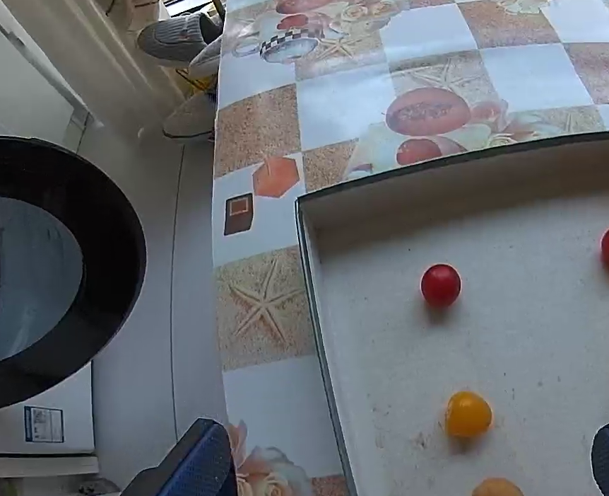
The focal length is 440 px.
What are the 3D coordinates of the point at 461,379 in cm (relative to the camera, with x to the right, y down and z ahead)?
(7.7, 6.5, 19.9)

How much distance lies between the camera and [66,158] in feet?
1.31

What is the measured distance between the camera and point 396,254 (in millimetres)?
234

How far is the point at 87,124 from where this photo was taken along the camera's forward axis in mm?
1273

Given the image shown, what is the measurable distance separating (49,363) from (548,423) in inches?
28.66

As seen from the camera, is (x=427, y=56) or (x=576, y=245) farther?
(x=427, y=56)

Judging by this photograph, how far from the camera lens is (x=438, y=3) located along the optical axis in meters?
0.31

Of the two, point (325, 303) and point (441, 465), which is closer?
point (441, 465)

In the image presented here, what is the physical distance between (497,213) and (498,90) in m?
0.10

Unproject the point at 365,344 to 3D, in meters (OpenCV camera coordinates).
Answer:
(0.031, 0.050, 0.221)

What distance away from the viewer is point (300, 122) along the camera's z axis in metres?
0.29

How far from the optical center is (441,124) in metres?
0.26

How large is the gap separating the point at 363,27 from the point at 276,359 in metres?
0.26

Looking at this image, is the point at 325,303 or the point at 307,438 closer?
the point at 307,438

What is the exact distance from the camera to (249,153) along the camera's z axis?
0.29 meters

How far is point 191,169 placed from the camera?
3.429 ft

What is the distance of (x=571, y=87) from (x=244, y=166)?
23.2 centimetres

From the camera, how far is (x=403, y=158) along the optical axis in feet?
0.85

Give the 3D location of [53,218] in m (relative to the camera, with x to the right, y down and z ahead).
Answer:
(-0.302, -0.042, 0.458)

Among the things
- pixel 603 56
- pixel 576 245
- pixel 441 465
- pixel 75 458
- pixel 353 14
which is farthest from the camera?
pixel 75 458

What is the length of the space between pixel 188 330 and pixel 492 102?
770mm

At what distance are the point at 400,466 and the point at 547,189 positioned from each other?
176 mm

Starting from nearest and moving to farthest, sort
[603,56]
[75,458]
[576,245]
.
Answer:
[576,245]
[603,56]
[75,458]
